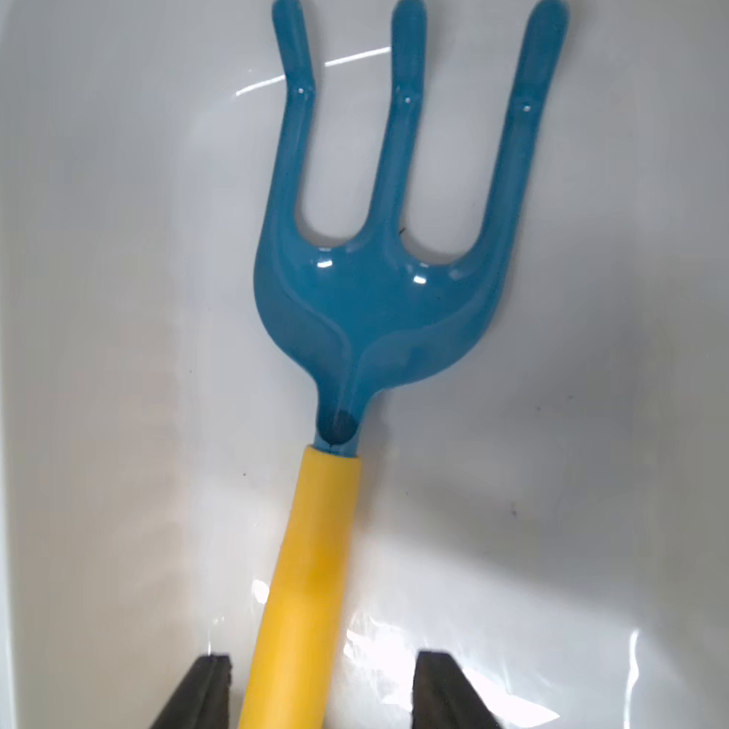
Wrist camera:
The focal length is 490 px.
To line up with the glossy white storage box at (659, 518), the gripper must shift right.
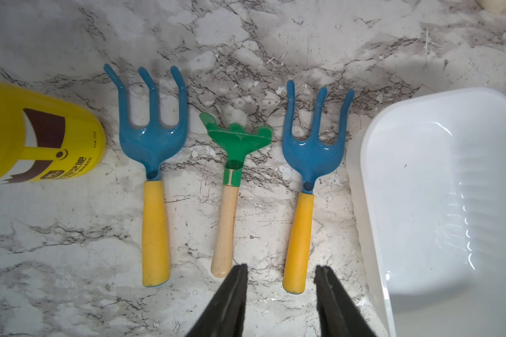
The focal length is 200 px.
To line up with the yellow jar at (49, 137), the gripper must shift left.
